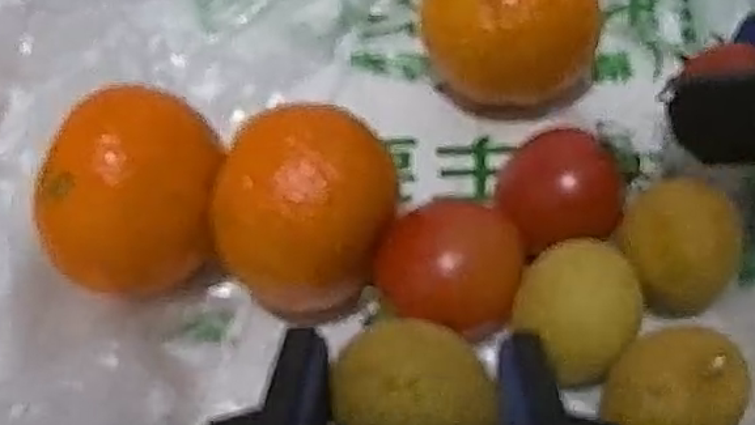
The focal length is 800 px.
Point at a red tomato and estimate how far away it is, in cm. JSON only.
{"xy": [445, 259], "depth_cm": 14.3}
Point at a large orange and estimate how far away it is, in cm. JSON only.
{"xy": [124, 182], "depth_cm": 14.6}
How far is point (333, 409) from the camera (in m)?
0.12
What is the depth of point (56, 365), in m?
0.14
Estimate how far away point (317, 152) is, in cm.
14.5
